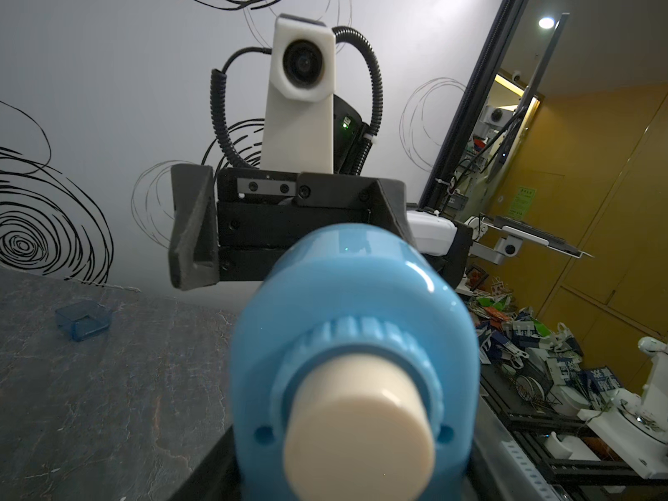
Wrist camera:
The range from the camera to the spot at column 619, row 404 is 64.7 cm.
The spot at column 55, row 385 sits 38.9 cm from the camera.
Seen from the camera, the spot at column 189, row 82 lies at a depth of 54.5 cm.
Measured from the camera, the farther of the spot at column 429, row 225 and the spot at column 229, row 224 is the spot at column 429, row 225.
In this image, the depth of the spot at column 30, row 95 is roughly 51.8 cm.
